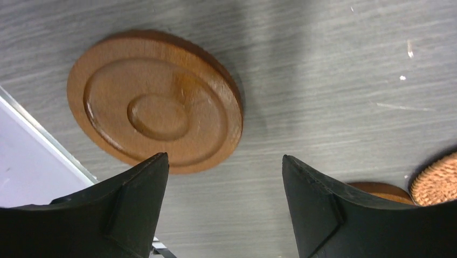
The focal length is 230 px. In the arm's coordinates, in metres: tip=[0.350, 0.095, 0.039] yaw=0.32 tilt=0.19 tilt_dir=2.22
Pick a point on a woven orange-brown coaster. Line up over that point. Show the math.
Woven orange-brown coaster: pixel (434, 186)
Spot straight below the gripper: (225, 145)
Error right in the picture ≈ 0.168 m
Error up in the picture ≈ -0.046 m
Picture right, in the arm's axes = (cos(yaw), sin(yaw)) = (cos(0.32), sin(0.32)) = (0.949, 0.315)
Picture up, in the arm's axes = (-sin(yaw), cos(yaw)) = (-0.315, 0.949)
Move = error right × picture right + error up × picture up = 0.168 × (0.949, 0.315) + (-0.046) × (-0.315, 0.949) = (0.174, 0.009) m
Goal = tip + move = (0.350, 0.095) + (0.174, 0.009) = (0.524, 0.104) m
Length of the move = √(0.174² + 0.009²) = 0.174 m
Lined up already (within 0.02 m)? 0.174 ≥ 0.02, so no
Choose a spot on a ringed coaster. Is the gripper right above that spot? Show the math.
Ringed coaster: pixel (154, 98)
Spot straight below the gripper: (225, 145)
Error right in the picture ≈ -0.043 m
Error up in the picture ≈ 0.033 m
Picture right, in the arm's axes = (cos(yaw), sin(yaw)) = (cos(0.32), sin(0.32)) = (0.949, 0.315)
Picture up, in the arm's axes = (-sin(yaw), cos(yaw)) = (-0.315, 0.949)
Move = error right × picture right + error up × picture up = -0.043 × (0.949, 0.315) + 0.033 × (-0.315, 0.949) = (-0.051, 0.018) m
Goal = tip + move = (0.350, 0.095) + (-0.051, 0.018) = (0.299, 0.113) m
Length of the move = √((-0.051)² + 0.018²) = 0.054 m
Lined up (within 0.02 m)? 0.054 ≥ 0.02, so no
